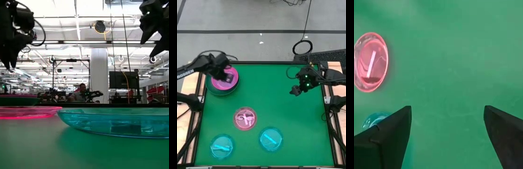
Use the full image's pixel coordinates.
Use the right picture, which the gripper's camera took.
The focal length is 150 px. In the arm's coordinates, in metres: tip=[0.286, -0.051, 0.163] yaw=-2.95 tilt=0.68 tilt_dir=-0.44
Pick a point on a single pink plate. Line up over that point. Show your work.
Single pink plate: at (369, 61)
Spot straight below the gripper: (495, 98)
Gap right in the picture ~ -0.323 m
Gap up in the picture ~ 0.091 m
Picture right, in the arm's axes = (cos(yaw), sin(yaw)) = (cos(-2.95), sin(-2.95)) = (-0.982, -0.190)
Picture up, in the arm's axes = (-sin(yaw), cos(yaw)) = (0.190, -0.982)
Move = gap right * picture right + gap up * picture up = -0.323 * (-0.982, -0.190) + 0.091 * (0.190, -0.982) = (0.334, -0.028) m
Goal = tip + move = (0.286, -0.051) + (0.334, -0.028) = (0.620, -0.079) m
Length of the move = sqrt(0.334**2 + (-0.028)**2) = 0.335 m
Lined up to begin with (within 0.02 m)? 0.335 >= 0.02, so no
